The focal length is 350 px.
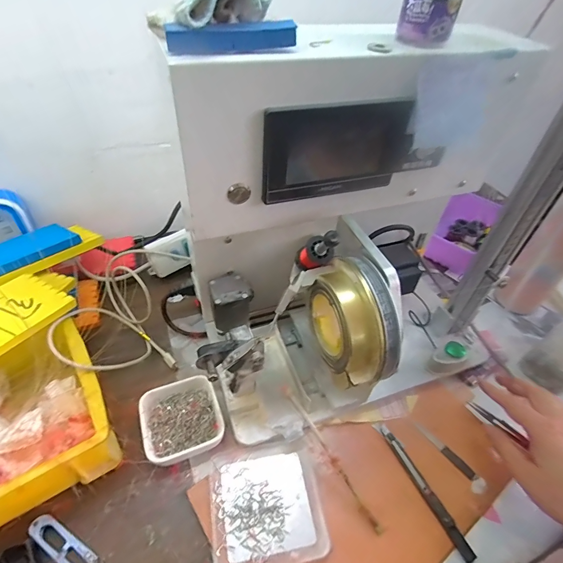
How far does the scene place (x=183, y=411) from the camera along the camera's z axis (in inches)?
15.41

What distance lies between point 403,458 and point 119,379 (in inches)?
13.73

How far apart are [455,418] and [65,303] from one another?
1.577 ft

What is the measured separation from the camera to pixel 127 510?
34.8 cm

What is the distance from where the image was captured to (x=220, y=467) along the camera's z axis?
375 millimetres

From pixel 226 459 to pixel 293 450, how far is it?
7.4 centimetres

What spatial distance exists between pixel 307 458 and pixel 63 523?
0.243 metres

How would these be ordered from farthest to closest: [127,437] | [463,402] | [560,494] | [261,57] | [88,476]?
[463,402] > [127,437] > [88,476] > [560,494] > [261,57]

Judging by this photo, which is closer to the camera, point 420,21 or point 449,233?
point 420,21

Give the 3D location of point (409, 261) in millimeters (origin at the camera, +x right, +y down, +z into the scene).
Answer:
(164, -26, 454)

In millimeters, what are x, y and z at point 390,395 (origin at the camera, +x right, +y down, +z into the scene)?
(135, 141, 441)

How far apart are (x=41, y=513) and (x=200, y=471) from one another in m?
0.149

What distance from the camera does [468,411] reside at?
17.24 inches

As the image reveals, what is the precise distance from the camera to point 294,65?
0.268 metres

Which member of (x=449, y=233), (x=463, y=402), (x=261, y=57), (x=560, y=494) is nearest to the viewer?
(x=261, y=57)

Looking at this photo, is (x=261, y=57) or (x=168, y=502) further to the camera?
(x=168, y=502)

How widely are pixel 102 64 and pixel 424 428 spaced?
59.7 centimetres

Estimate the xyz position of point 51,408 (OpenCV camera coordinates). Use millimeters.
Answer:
(-243, 134, 374)

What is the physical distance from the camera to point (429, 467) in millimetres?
393

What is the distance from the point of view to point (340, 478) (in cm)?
37.4

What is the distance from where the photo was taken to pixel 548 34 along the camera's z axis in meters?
0.394

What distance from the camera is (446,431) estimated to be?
41.6 cm

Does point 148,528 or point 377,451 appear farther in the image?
point 377,451
